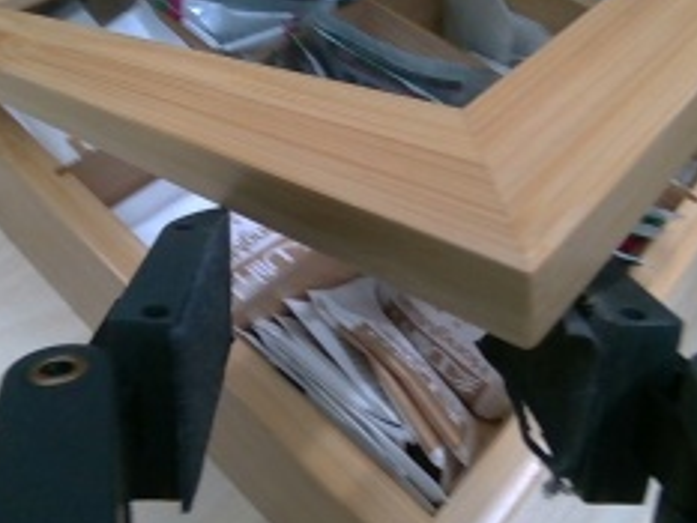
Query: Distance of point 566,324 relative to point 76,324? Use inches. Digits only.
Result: 8.1
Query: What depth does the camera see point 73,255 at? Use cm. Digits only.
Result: 19.0
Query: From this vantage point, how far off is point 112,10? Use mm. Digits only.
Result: 234
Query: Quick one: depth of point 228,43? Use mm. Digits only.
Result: 229
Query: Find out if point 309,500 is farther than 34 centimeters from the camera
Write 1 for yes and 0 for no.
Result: 0
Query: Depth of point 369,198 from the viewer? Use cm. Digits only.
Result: 7.7
